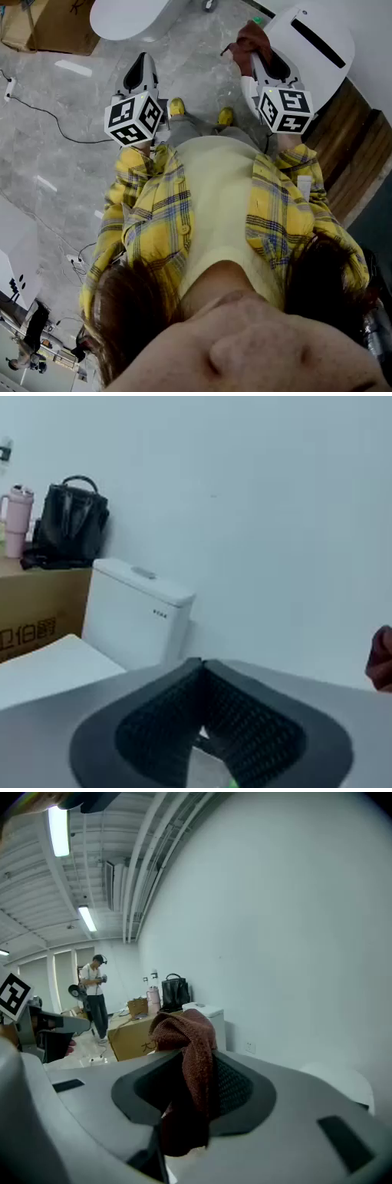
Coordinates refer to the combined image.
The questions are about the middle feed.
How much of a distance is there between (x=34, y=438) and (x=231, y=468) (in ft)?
4.548

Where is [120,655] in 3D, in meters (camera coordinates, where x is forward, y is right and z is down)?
(0.774, -0.253, 0.217)

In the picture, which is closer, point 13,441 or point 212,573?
point 212,573

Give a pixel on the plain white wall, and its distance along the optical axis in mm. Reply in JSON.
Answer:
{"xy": [327, 438], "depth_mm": 605}

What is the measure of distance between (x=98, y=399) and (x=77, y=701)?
1410 mm

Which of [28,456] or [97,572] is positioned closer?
[97,572]

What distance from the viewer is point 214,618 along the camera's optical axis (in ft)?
2.822

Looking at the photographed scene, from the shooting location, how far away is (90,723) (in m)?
0.064

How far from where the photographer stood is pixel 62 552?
78.9 cm

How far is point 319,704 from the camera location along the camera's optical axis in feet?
0.240

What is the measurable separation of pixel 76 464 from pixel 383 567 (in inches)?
56.19

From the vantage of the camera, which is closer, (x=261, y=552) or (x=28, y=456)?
(x=261, y=552)

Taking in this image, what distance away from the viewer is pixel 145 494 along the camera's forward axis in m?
0.887

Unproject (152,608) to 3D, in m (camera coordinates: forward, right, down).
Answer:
(0.692, -0.128, 0.052)

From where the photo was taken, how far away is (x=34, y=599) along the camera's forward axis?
71.2 cm

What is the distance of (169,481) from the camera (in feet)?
2.749

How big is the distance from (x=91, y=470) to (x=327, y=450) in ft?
3.418

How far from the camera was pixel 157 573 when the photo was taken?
919 mm
